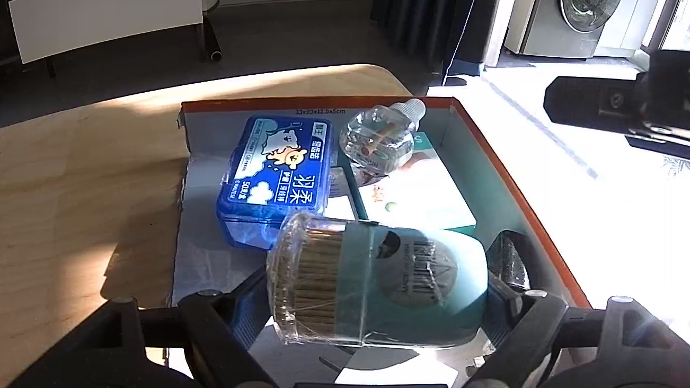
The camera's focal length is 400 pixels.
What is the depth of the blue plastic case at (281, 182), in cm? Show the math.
Actual span ≈ 5.7 cm
Opposite edges: (223, 178), (329, 186)
Span in pixels = √((329 - 223)² + (186 - 178)²) = 106 px
Distance from the camera = focal length × actual span / span in pixels = 400 × 5.7 / 106 = 21.5 cm
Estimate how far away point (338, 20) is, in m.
1.502
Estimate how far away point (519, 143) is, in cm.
106.6
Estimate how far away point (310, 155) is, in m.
0.222
